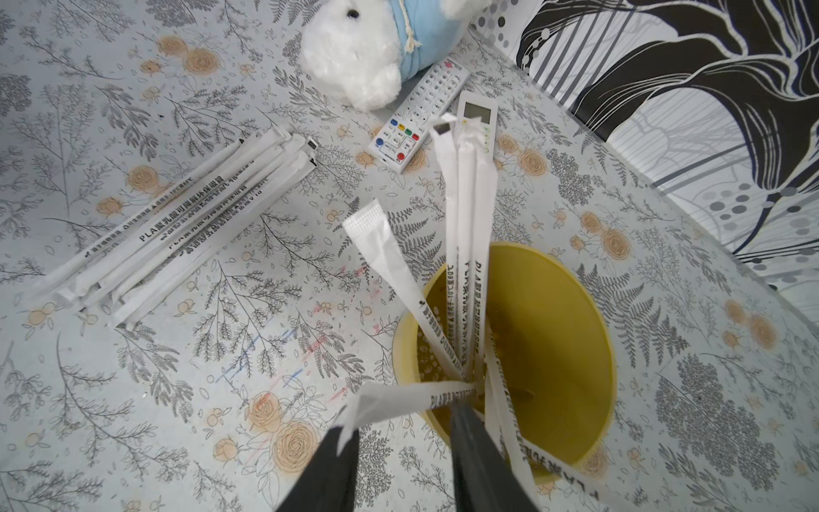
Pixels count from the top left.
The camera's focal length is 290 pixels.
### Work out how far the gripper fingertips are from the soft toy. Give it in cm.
32.6 cm, roughly.

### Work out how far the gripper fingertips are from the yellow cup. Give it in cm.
14.1 cm, roughly.

